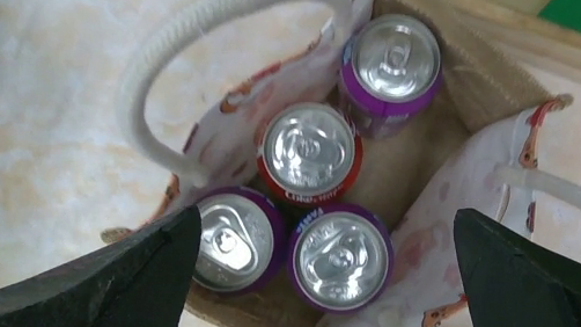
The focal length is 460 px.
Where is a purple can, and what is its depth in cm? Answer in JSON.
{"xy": [391, 60], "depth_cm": 27.4}
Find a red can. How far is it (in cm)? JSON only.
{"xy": [309, 151], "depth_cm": 26.4}
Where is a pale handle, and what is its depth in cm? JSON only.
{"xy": [227, 5], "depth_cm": 14.0}
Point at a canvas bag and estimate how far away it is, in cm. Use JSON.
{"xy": [486, 89], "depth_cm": 27.3}
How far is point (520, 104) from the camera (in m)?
0.25
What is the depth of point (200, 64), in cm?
38.9
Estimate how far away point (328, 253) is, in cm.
25.7
